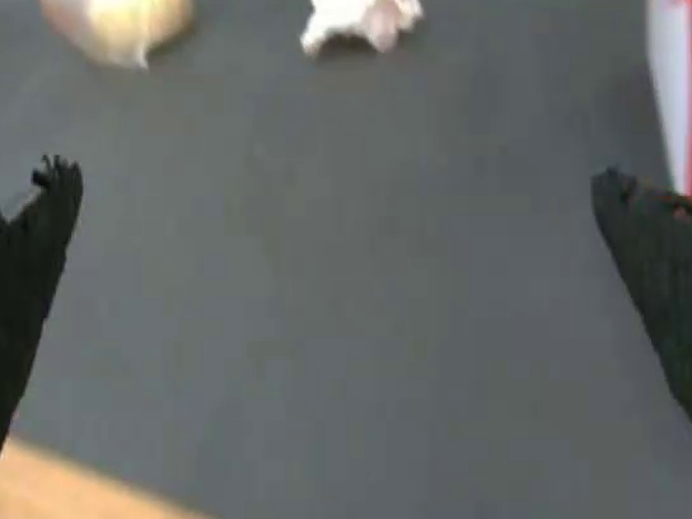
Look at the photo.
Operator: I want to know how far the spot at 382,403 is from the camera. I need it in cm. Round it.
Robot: In this image, the depth of the spot at 382,403 is roughly 25 centimetres.
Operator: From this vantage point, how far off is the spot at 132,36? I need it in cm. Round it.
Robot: The spot at 132,36 has a depth from the camera of 42 centimetres.
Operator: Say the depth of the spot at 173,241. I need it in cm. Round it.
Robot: The spot at 173,241 appears at a camera distance of 31 centimetres.
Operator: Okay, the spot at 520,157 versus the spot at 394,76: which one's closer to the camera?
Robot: The spot at 520,157 and the spot at 394,76 differ in depth, and the closer of them is the spot at 520,157.
